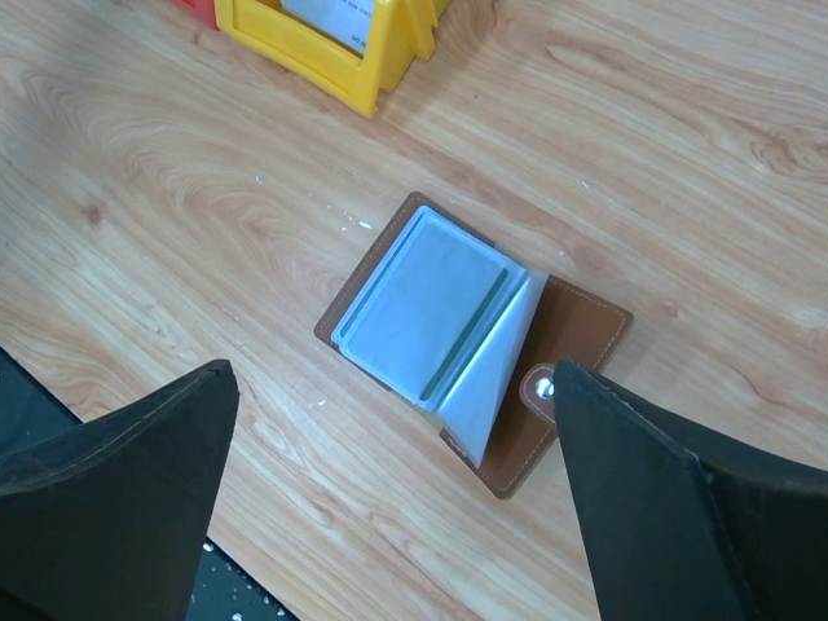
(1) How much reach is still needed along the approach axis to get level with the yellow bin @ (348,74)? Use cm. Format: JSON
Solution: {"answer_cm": 21.2}
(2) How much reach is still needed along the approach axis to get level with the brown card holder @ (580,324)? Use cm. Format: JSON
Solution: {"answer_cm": 8.1}
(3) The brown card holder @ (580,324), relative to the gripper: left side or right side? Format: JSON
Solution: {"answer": "right"}
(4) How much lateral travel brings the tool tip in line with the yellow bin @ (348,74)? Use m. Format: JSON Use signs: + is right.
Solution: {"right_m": -0.020}
